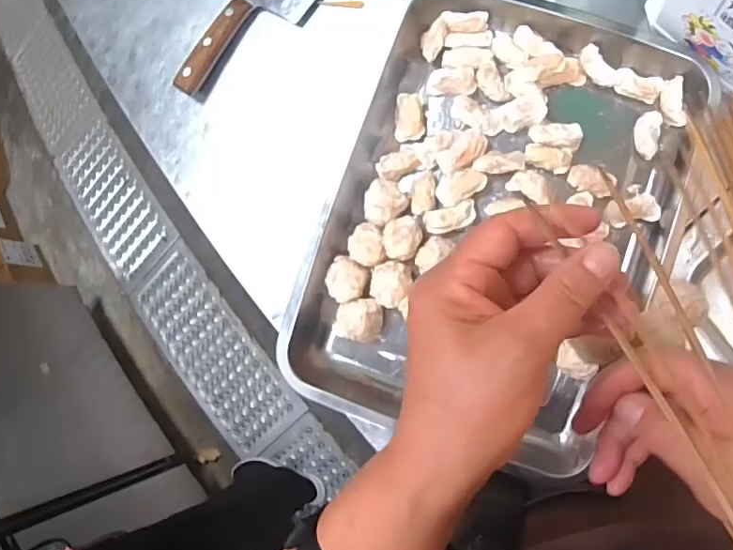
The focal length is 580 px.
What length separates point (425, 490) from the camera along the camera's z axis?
0.721 ft

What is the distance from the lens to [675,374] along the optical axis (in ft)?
0.74

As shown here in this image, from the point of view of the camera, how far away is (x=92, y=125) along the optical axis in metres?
1.75

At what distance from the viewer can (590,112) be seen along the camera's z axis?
0.49m

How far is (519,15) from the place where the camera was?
0.50m

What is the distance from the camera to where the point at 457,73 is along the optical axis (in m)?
0.51

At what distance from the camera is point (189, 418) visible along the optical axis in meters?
1.63

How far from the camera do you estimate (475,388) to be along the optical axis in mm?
213
